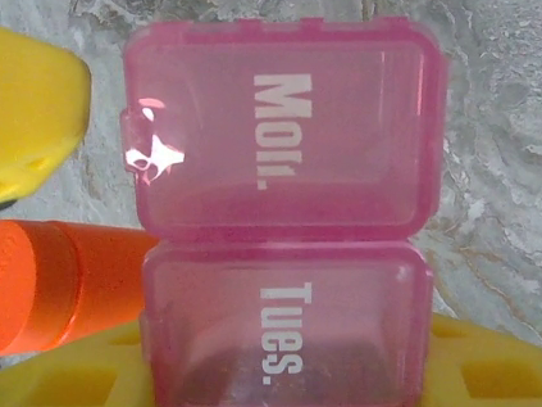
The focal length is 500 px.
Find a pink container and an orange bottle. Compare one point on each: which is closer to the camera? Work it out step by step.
Pink container: pixel (260, 330), depth ≈ 6.7 cm
Orange bottle: pixel (41, 285), depth ≈ 17.9 cm
Compare the depths: 6.7 < 17.9
Closer: pink container
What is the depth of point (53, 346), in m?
0.192
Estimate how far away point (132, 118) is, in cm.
6.2
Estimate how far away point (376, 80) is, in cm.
6.0
